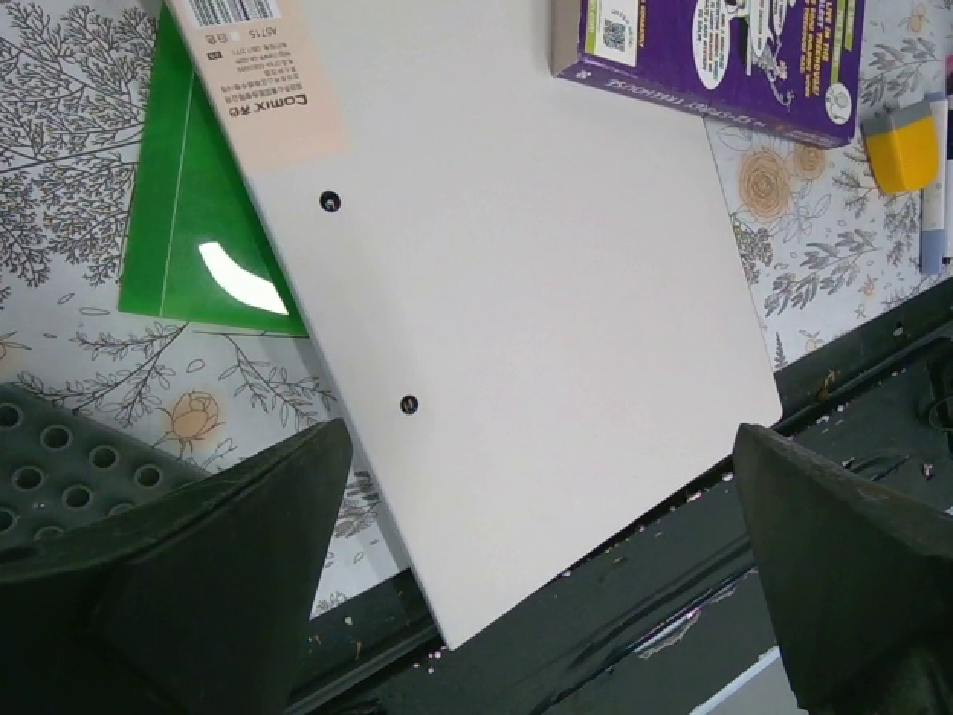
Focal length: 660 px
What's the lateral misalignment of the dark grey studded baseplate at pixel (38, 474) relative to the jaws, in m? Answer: My estimate is 0.176 meters to the left.
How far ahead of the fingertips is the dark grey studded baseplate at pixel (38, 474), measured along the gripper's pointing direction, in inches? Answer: Around 1.3 inches to go.
